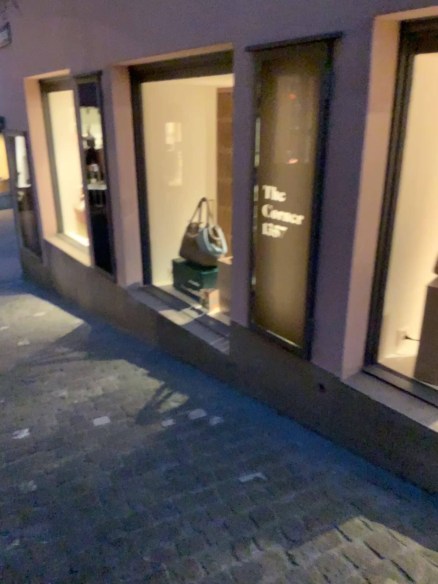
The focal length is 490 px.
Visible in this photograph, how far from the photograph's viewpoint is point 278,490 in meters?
2.00

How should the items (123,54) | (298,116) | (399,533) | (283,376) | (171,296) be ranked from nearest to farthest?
1. (399,533)
2. (298,116)
3. (283,376)
4. (123,54)
5. (171,296)

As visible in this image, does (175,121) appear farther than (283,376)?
Yes

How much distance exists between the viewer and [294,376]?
2.49 metres

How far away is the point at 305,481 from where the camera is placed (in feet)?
6.74

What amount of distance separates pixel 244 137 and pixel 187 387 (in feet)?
5.04

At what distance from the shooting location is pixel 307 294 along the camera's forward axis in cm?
227

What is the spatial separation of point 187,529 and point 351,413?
89cm

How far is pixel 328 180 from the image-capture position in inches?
79.8

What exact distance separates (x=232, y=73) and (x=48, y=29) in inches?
98.0

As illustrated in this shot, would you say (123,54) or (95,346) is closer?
(123,54)

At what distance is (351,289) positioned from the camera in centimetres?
216

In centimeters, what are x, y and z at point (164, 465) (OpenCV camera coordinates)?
(-25, 82, 223)

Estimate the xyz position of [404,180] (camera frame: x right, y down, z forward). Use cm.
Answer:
(86, -49, 226)

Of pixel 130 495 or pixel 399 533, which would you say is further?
pixel 130 495

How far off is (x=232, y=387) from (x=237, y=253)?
85 cm

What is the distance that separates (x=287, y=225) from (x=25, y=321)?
338 cm

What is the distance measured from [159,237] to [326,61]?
2518 mm

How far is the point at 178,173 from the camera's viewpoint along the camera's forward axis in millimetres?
4176

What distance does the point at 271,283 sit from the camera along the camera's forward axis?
248 cm

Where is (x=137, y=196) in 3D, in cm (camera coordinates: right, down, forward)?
(-66, -73, 400)

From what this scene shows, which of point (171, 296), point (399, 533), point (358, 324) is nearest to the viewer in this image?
point (399, 533)

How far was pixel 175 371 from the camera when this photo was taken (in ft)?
10.9
